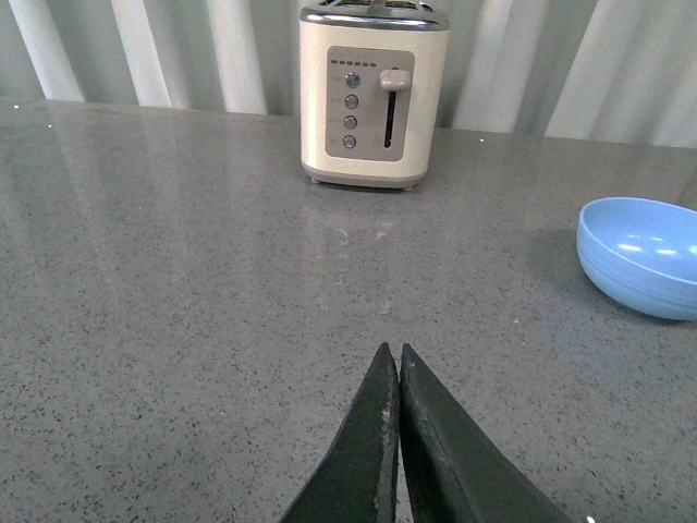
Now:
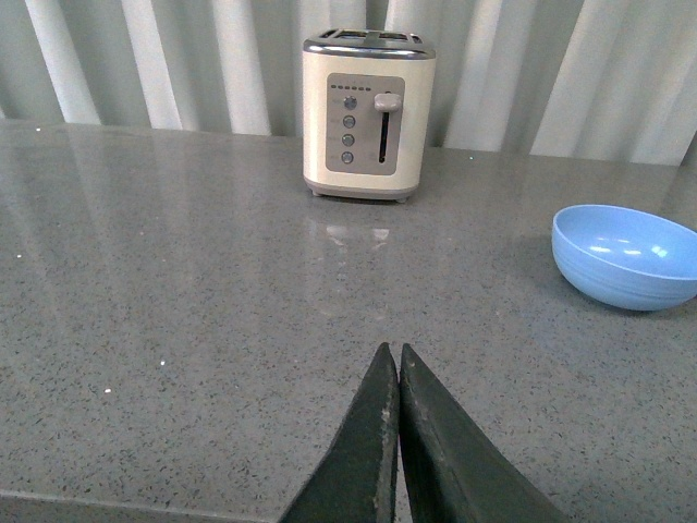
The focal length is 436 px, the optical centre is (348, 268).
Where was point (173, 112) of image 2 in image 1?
[161, 88]
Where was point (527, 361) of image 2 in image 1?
[552, 380]
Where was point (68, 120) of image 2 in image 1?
[48, 96]
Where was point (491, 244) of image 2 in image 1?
[507, 239]
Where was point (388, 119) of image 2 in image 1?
[395, 99]
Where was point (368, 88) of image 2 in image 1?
[373, 64]
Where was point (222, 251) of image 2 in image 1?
[211, 247]
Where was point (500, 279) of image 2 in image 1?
[518, 280]
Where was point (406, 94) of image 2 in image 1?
[416, 70]
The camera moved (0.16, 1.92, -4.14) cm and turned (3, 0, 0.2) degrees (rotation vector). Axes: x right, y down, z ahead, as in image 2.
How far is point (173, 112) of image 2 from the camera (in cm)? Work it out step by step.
In image 1: (161, 88)
Lens distortion: small
Corrected for the turn = (161, 88) rotated by (-3, 0, -0.2) degrees = (164, 115)
Disparity in x = 164 - 173 = -9 px, too small to triangulate
Depth by eye: about 78.6 cm
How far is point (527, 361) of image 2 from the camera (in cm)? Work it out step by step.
In image 1: (552, 380)
Lens distortion: small
Corrected for the turn = (552, 380) rotated by (-3, 0, -0.2) degrees = (555, 404)
Disparity in y = 404 - 361 = 43 px
Pixels from centre = 404 - 268 = 136 px
Depth = (focal length * move down - pixels from centre * move ahead) / disparity = (436 * 1.92 - 136 * (-4.14)) / 43 = (837.12 - (-563.04)) / 43 = 1400.16 / 43 = 32.6 cm
